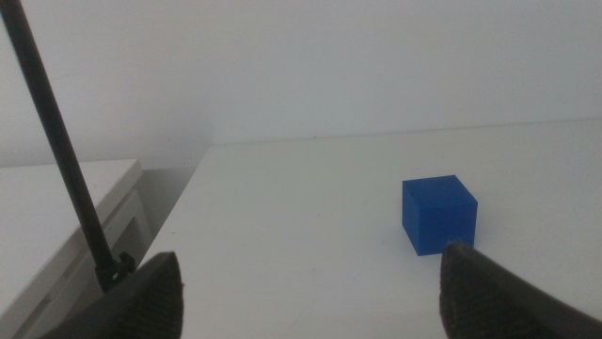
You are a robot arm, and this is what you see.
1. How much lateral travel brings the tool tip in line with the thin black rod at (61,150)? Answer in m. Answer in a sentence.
Laterally, the thin black rod at (61,150) lies away from the gripper tips by 0.244 m left.
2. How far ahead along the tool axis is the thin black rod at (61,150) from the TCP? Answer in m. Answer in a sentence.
Ignoring sideways offset, the thin black rod at (61,150) is ahead of the fingertips along the gripper's pointing direction by 0.309 m.
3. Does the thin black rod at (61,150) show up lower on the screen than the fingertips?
No.
